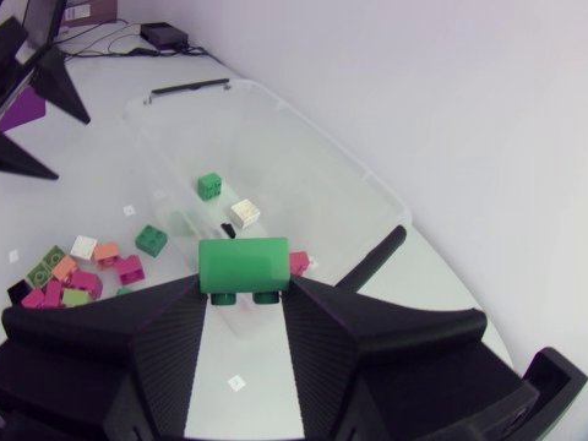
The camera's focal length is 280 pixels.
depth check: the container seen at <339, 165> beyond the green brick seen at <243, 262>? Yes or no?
Yes
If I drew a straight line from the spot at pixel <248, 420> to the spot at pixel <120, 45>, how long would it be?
114 cm
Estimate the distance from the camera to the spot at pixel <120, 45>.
72 cm
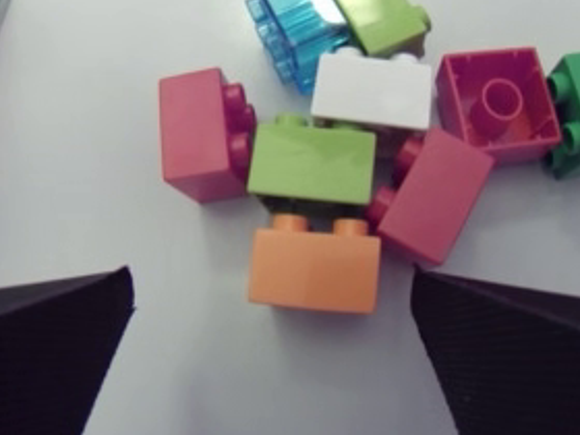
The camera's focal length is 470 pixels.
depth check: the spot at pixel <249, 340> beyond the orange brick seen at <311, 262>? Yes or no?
Yes
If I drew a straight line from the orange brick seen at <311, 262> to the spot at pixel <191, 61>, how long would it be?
9 cm
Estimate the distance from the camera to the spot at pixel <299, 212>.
13 cm
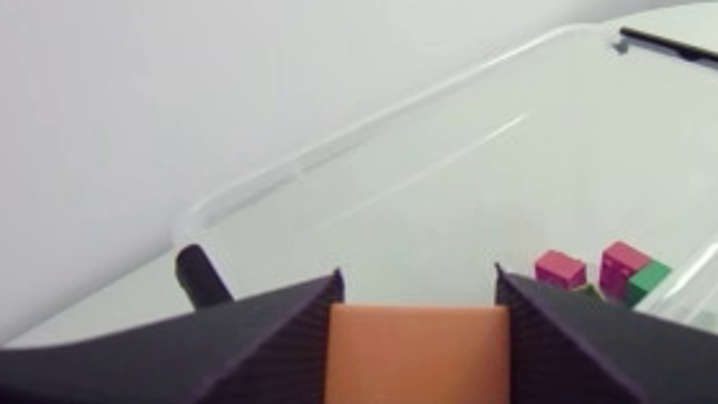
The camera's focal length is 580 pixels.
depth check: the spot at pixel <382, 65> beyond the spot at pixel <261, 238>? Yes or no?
Yes
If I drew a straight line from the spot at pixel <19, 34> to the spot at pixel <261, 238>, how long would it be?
32 cm
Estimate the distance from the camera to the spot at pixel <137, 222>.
54 cm
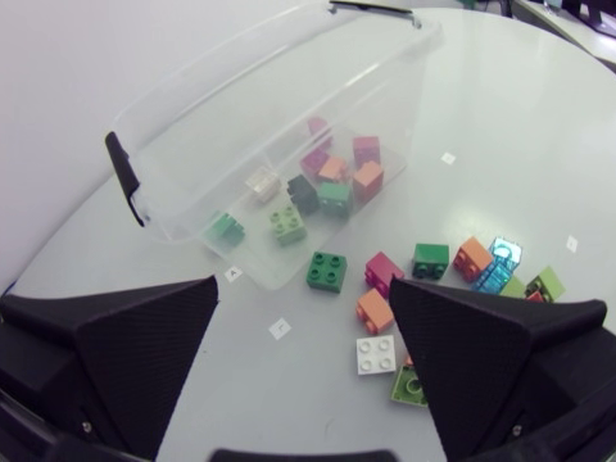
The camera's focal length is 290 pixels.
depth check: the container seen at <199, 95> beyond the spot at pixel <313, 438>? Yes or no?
Yes
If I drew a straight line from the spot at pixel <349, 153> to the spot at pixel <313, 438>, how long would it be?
25 cm
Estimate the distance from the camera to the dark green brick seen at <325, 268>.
27 cm
